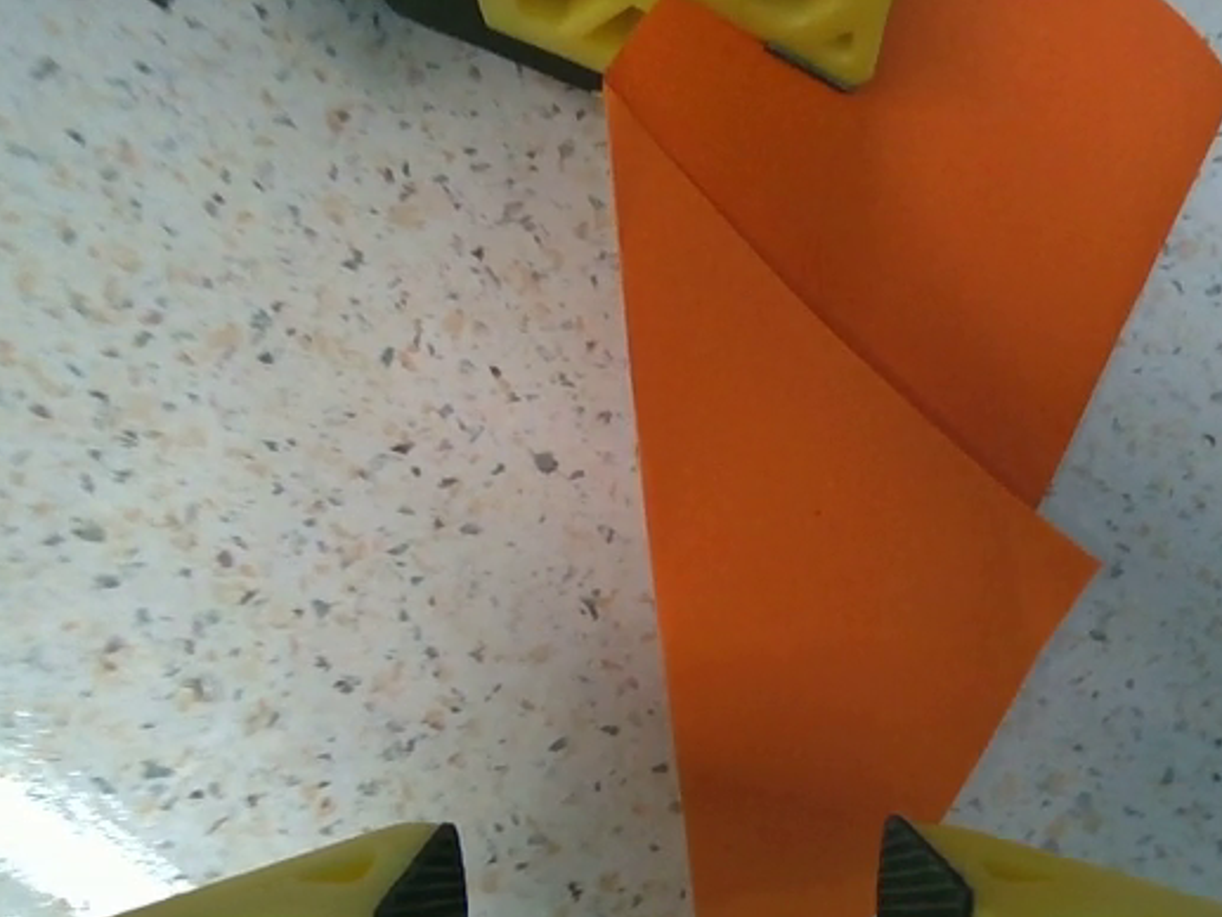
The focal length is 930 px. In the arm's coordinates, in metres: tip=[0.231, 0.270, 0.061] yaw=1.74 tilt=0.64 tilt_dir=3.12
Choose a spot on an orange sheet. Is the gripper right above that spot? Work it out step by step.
Orange sheet: at (885, 280)
Going straight down, the gripper lands at: (624, 804)
Gap right in the picture ≈ 0.042 m
Gap up in the picture ≈ 0.083 m
Picture right, in the arm's axes = (cos(yaw), sin(yaw)) = (cos(1.74), sin(1.74)) = (-0.168, 0.986)
Picture up, in the arm's axes = (-sin(yaw), cos(yaw)) = (-0.986, -0.168)
Move = gap right × picture right + gap up × picture up = 0.042 × (-0.168, 0.986) + 0.083 × (-0.986, -0.168) = (-0.089, 0.027) m
New position = tip + move = (0.231, 0.270) + (-0.089, 0.027) = (0.142, 0.297) m
Length of the move = √((-0.089)² + 0.027²) = 0.093 m
Lined up (within 0.02 m)? 0.093 ≥ 0.02, so no
